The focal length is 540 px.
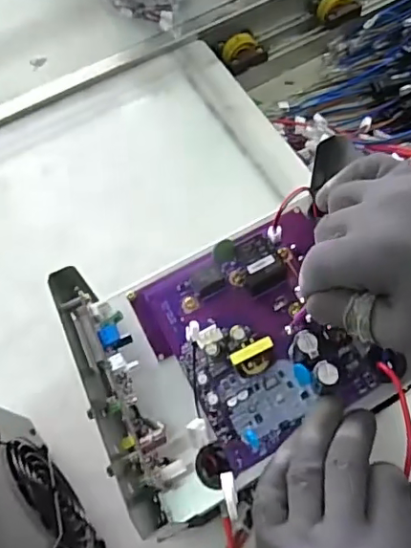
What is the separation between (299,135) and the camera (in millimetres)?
632

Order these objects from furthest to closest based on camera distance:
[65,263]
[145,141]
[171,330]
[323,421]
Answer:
[145,141] → [65,263] → [171,330] → [323,421]

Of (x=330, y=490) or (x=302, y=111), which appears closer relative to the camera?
(x=330, y=490)

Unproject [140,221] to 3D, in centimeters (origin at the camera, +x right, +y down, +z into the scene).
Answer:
(-6.7, -5.5, 55.5)

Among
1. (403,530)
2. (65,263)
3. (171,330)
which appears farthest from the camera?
(65,263)

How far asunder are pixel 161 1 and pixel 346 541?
0.589m

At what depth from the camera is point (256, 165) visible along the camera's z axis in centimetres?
56.5

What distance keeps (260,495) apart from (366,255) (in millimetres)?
141

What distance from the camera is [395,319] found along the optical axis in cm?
26.1

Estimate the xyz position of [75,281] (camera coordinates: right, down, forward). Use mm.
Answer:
(-81, 4, 346)

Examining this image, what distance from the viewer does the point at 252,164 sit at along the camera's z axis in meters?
0.566

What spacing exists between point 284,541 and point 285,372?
90 millimetres

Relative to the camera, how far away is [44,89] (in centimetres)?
63.2

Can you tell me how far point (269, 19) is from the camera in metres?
0.688

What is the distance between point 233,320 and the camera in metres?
0.349

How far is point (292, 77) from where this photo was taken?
2.291ft

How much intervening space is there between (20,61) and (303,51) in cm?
36.3

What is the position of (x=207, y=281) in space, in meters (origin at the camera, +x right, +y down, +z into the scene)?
(0.002, 0.004, 0.347)

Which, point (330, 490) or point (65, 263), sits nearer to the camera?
point (330, 490)

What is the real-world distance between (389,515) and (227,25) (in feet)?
1.991

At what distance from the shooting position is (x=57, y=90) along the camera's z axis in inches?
24.88

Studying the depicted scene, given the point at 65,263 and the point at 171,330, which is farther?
the point at 65,263

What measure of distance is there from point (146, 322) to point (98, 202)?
0.242 metres
